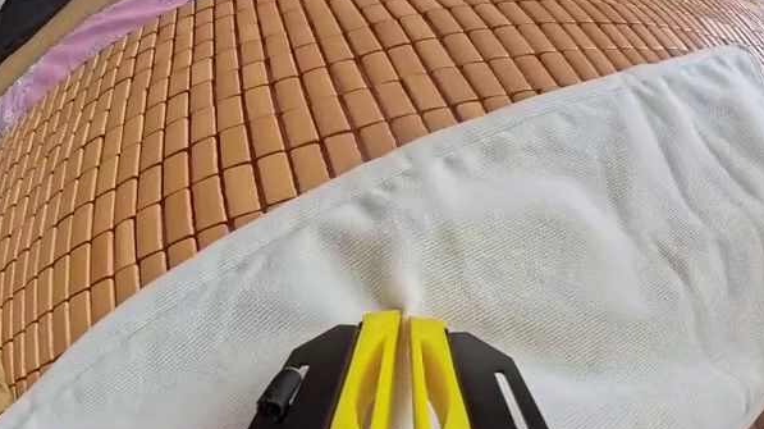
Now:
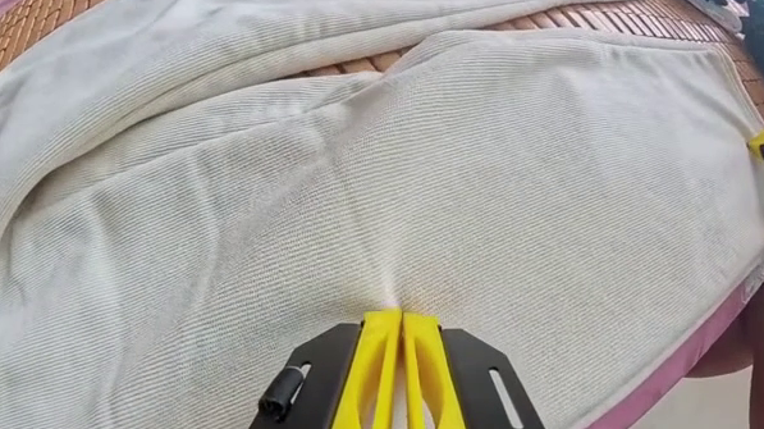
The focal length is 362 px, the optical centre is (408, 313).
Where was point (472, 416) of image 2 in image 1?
moved
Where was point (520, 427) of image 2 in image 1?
on the gripper
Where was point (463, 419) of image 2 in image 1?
moved
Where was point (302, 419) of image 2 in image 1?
on the gripper
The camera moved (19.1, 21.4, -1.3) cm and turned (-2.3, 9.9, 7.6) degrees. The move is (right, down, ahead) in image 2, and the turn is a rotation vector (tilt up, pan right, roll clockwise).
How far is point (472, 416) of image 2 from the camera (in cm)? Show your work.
In image 1: it moved, so can't triangulate
Depth ≈ 8.4 cm
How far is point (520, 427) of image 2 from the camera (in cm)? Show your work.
In image 1: it moves with the camera, so can't triangulate
Depth ≈ 8.1 cm
